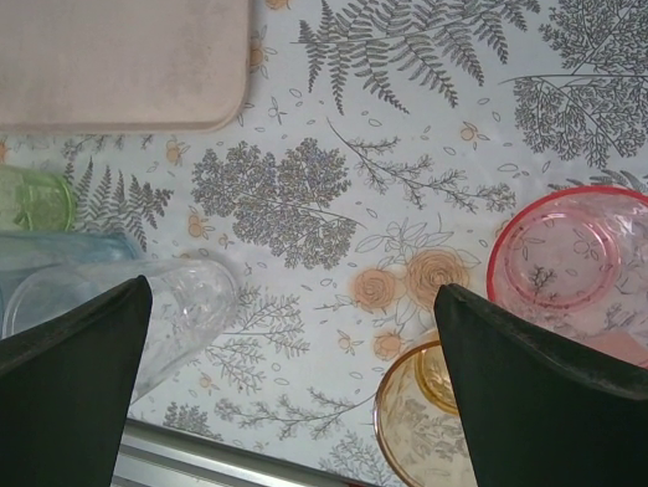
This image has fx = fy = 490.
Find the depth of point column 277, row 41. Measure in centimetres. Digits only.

33.4

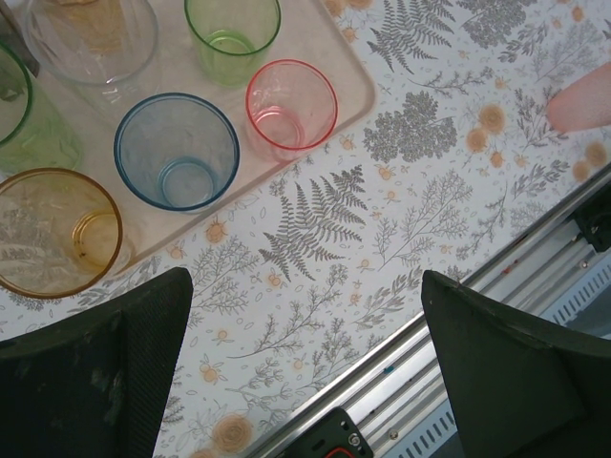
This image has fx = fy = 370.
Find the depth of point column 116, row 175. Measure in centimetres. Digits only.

37.5

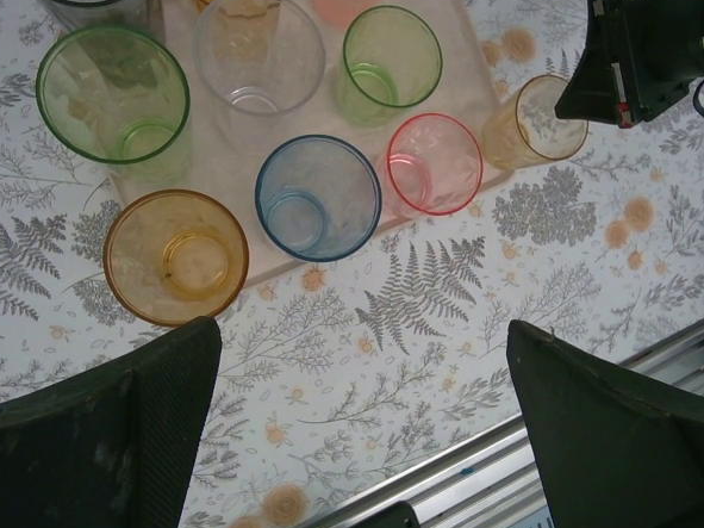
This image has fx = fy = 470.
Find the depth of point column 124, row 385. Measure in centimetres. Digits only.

9.1

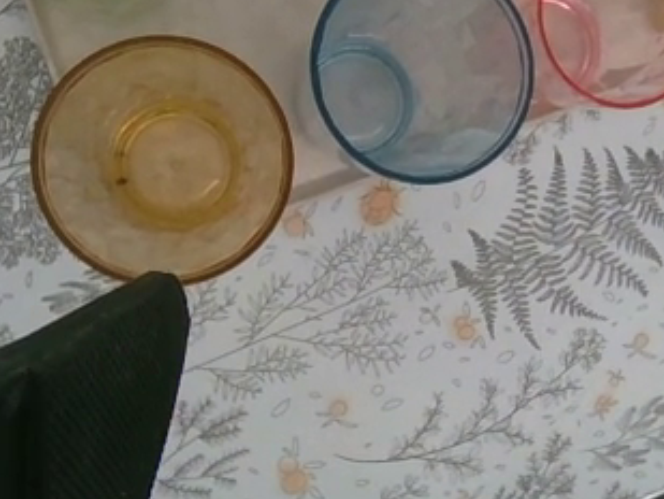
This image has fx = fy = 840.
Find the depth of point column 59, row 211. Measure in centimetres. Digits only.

28.5

